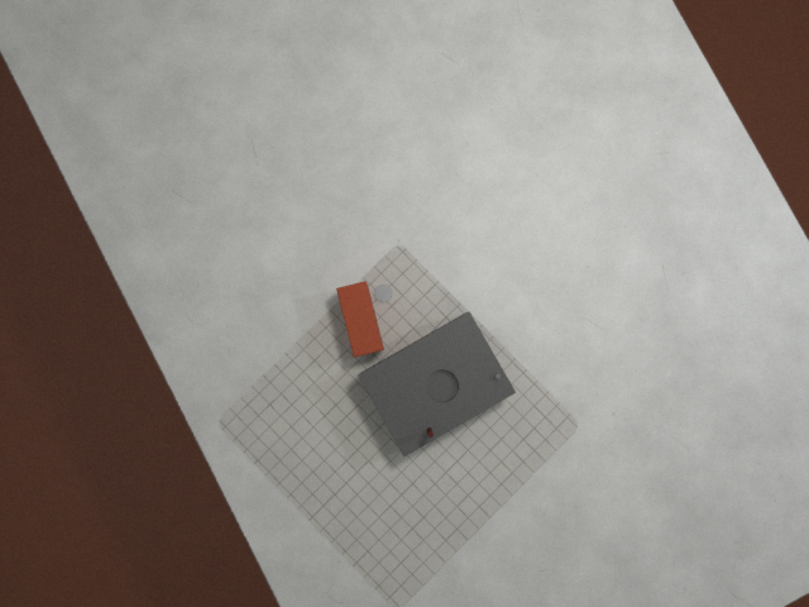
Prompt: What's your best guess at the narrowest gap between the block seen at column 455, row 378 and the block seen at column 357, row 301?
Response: About 0.4 inches

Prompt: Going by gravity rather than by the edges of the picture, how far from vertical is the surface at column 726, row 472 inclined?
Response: About 90 degrees

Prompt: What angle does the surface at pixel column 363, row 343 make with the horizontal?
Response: About 0 degrees

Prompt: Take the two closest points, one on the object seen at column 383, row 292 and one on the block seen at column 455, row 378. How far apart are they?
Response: About 2.4 inches

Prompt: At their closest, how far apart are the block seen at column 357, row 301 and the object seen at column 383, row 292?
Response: About 0.2 inches

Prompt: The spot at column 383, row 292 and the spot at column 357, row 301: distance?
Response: About 2.1 inches

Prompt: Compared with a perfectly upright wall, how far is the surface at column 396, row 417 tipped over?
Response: About 90 degrees

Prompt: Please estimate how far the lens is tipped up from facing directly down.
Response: About 3 degrees

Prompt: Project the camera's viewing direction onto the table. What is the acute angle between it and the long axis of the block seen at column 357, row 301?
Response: About 13 degrees

